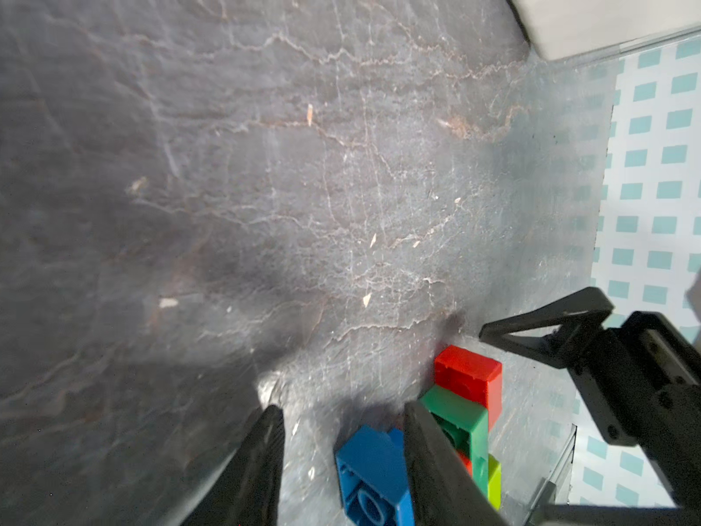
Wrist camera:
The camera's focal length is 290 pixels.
Q: Along the gripper's pointing direction, how far is the fingertip plane from the red-green-red lego assembly near (468, 373)?
A: 0.057 m
Q: How much space is there between your fingertips and the blue brick near (369, 459)?
A: 0.041 m
Q: The green brick near (459, 415): nearer than 0.04 m to the end effector's fingertips?
A: no
